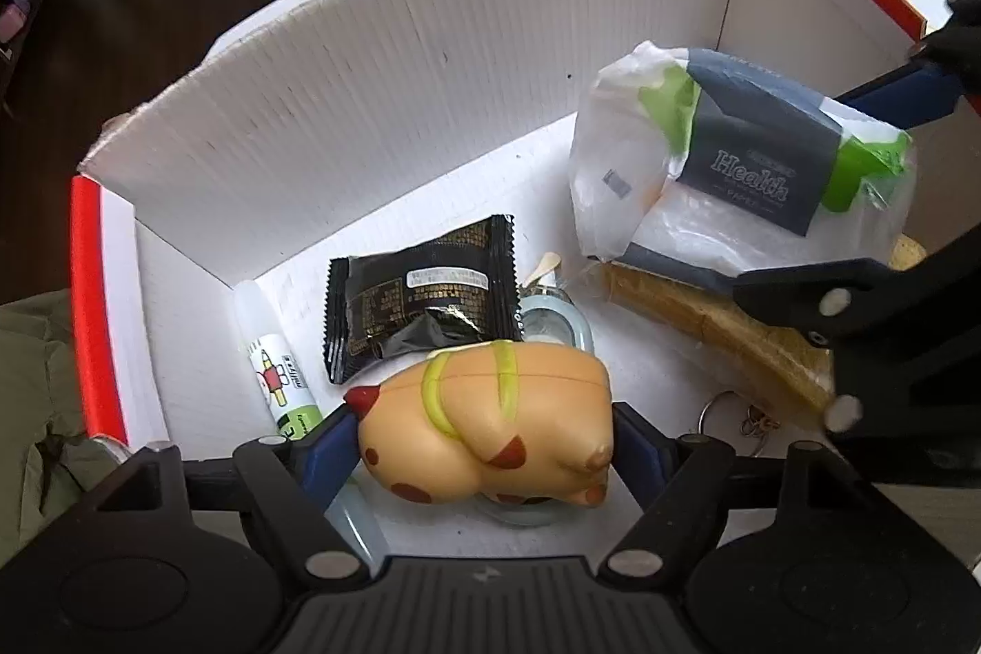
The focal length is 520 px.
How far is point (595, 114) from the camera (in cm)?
15.0
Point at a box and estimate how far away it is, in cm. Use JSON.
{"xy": [422, 58], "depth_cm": 17.0}
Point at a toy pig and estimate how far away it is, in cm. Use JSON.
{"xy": [491, 424], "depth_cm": 12.3}
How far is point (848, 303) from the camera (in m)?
0.080
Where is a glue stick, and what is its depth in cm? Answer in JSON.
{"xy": [277, 375], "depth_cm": 19.0}
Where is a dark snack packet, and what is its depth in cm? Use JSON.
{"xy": [422, 300], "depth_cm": 17.6}
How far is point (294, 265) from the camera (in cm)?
22.6
